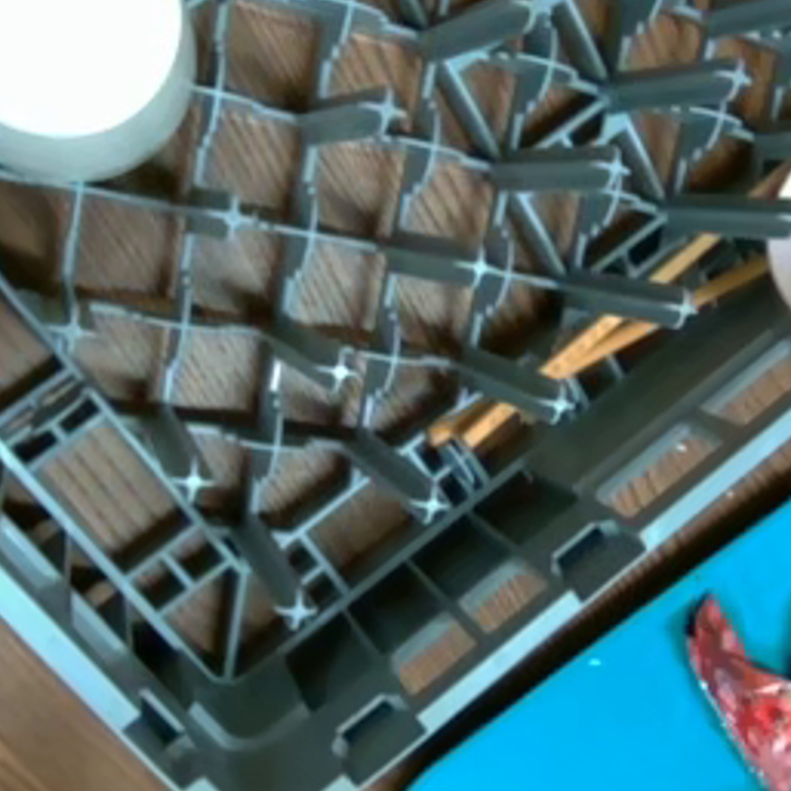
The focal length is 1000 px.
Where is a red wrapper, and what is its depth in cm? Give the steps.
Position in the image: (789, 737)
Edges: (733, 739), (788, 682)
Span in the image = √((788 − 733)² + (739 − 682)²) = 79 px
Physical span ≈ 4.0 cm
Distance from the camera = focal length × physical span / span in the image = 1000 × 4.0 / 79 = 50.6 cm
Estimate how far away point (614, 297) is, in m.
0.36
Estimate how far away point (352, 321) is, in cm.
38.2
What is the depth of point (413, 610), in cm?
37.2
